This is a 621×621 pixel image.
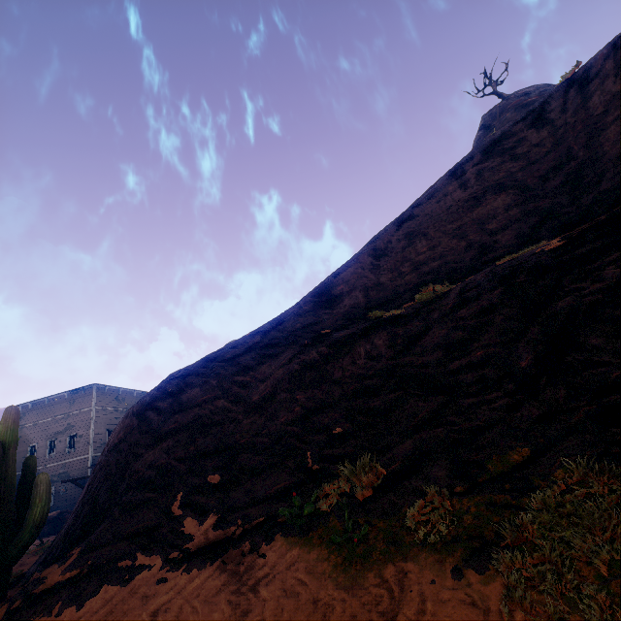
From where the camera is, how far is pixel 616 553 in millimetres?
2596

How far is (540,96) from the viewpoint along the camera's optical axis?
1817 cm

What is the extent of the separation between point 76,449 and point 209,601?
31084 mm

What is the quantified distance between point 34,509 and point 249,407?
16.8ft

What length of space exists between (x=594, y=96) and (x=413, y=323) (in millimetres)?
9817

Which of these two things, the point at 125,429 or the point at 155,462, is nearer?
the point at 155,462

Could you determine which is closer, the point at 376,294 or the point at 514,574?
the point at 514,574

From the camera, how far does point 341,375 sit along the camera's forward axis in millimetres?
8281

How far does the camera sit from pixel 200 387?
424 inches

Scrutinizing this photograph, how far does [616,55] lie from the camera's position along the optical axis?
378 inches

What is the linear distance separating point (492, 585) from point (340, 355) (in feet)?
20.0

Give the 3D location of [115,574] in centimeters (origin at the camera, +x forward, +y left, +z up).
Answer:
(520, 326, -443)

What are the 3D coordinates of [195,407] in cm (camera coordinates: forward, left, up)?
(989, 366, -308)

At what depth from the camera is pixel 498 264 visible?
26.9 ft

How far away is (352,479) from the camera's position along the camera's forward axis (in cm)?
516

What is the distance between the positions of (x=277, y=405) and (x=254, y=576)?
449cm

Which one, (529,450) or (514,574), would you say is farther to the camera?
(529,450)

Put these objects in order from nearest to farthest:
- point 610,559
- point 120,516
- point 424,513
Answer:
point 610,559 → point 424,513 → point 120,516

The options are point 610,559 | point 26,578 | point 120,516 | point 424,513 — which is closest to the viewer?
point 610,559

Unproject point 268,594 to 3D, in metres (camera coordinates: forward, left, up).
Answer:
(3.71, 0.50, -3.40)

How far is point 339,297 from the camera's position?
12.8 meters

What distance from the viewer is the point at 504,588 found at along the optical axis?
2.71 m

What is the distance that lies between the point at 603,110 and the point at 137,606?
1627 centimetres
